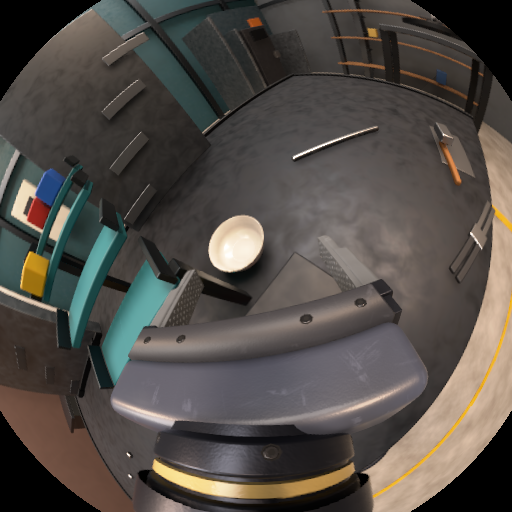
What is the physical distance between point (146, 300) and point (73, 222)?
0.171 meters

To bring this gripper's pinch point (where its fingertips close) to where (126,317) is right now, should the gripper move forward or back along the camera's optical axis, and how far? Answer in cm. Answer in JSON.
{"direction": "forward", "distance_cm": 3.8}

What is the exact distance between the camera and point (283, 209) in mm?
422

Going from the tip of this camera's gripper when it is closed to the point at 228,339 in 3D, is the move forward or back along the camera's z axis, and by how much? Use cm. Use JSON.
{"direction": "back", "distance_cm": 9.7}

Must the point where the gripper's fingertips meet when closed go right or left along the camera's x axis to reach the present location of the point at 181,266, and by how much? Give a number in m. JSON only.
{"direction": "left", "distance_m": 0.088}

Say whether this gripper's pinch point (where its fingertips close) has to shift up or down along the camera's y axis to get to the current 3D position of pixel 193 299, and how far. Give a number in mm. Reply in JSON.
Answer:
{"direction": "down", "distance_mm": 30}

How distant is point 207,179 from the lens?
23.59 inches

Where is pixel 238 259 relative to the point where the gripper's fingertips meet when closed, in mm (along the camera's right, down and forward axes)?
(-41, 1, 255)

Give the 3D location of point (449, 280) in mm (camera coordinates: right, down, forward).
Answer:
(392, 50, 210)

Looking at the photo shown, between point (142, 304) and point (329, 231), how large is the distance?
35.9 cm

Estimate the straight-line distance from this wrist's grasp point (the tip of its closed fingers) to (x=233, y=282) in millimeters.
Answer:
258

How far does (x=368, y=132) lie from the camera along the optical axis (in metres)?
0.399

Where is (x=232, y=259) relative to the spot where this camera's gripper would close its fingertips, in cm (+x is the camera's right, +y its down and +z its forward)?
(-5.5, 0.2, 25.9)

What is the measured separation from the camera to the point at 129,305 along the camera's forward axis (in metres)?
0.199

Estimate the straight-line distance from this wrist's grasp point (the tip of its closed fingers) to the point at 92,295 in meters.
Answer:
0.217

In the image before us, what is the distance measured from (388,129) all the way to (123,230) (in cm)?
75.5

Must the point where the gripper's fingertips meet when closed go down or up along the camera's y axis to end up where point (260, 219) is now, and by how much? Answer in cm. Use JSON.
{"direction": "up", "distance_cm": 9.6}

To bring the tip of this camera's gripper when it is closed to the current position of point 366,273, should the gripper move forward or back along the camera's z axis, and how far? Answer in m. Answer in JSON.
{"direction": "back", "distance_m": 0.071}

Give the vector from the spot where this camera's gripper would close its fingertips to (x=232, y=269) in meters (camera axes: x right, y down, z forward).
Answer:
(-0.052, 0.023, 0.234)

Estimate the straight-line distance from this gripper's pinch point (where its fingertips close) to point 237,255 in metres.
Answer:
0.264
